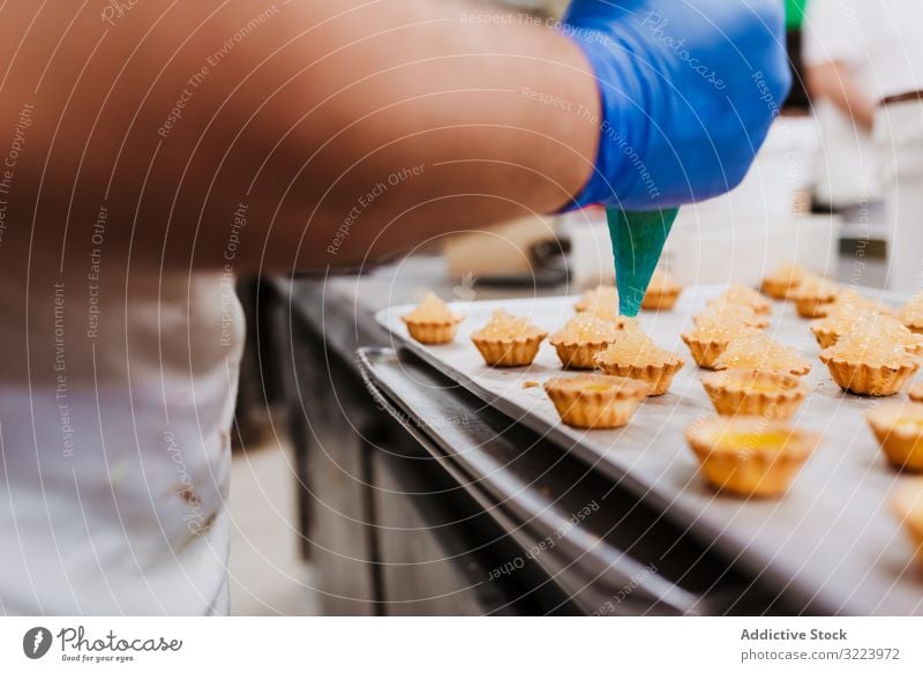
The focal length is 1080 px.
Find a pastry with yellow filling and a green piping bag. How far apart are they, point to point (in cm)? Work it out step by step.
Pastry with yellow filling: at (750, 454), depth: about 40.1 cm
Green piping bag: at (637, 252), depth: about 52.8 cm
Difference across the image: about 8.8 cm
Depth difference = 52.8 - 40.1 = 12.7 cm
Total distance = sqrt(difference across the image^2 + depth difference^2) = sqrt(8.8^2 + 12.7^2) = 15.5 cm
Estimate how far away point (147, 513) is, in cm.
50.5
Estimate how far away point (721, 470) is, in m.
0.405
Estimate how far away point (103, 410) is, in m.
0.482
